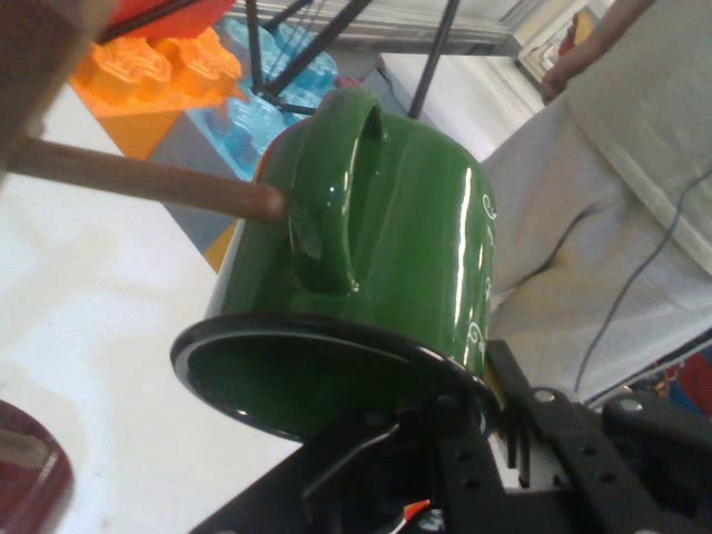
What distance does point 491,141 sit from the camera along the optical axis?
1.550 meters

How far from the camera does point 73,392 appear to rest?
0.440m

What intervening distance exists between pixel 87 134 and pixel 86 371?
0.243 m

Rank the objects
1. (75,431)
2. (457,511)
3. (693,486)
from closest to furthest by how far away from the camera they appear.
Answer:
(457,511)
(693,486)
(75,431)

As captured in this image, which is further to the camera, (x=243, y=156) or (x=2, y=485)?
(x=243, y=156)

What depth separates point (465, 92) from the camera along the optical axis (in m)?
1.669

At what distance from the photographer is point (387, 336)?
0.135m

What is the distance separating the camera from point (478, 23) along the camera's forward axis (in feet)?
9.119

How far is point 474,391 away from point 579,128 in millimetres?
852

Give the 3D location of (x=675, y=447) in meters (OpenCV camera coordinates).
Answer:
(0.059, 0.034, 0.125)

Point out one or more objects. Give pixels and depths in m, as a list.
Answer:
- wooden peg (146, 179): 0.158 m

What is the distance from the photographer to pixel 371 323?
0.452 feet

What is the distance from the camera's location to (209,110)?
3.039 feet

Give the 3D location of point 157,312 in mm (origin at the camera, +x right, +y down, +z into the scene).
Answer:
(-155, 36, 525)

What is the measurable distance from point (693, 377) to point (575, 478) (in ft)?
8.273

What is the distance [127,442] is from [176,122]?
0.561 metres

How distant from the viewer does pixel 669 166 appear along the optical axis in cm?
83.4

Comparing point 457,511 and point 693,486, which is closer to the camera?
point 457,511
